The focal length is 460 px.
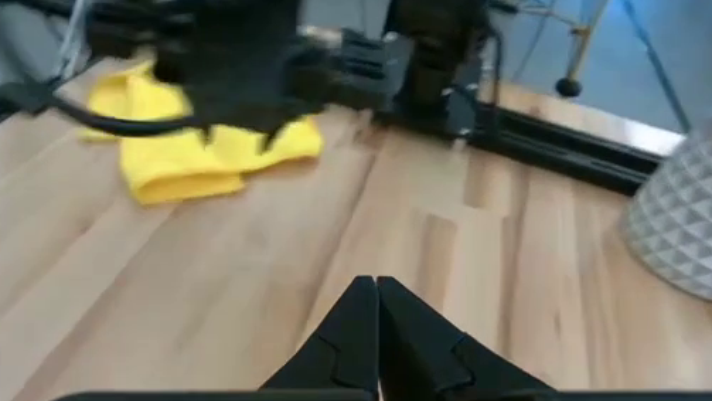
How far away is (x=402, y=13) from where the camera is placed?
45.5cm

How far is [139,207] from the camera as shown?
1.197ft

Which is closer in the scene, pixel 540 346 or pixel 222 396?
pixel 222 396

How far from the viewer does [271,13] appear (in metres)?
0.23

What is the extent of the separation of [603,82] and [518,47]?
54.9 centimetres

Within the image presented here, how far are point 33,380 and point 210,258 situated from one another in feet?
0.43

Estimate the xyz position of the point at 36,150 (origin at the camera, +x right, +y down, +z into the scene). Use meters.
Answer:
(-0.280, -0.043, 0.388)

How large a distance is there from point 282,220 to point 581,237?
282mm

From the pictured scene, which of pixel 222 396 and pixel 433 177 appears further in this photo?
pixel 433 177

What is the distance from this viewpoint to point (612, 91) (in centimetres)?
280.1

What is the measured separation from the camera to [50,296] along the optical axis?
0.967ft

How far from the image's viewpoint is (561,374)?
329 millimetres

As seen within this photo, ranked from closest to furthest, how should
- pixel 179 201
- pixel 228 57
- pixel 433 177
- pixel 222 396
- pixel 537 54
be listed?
pixel 222 396, pixel 228 57, pixel 179 201, pixel 433 177, pixel 537 54

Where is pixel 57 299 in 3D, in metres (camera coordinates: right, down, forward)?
(-0.200, 0.066, 0.295)

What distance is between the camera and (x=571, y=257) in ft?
1.38

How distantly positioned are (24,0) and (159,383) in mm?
526

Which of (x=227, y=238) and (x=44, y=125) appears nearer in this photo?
(x=227, y=238)

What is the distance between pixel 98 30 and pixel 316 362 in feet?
0.83

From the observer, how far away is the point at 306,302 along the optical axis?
332mm

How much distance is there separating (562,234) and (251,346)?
307 mm

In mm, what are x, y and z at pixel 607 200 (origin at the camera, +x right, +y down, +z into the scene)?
(265, 0, 493)

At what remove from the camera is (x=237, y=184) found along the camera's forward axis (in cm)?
39.9

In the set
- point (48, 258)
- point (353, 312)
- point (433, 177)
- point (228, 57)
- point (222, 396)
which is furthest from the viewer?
point (433, 177)
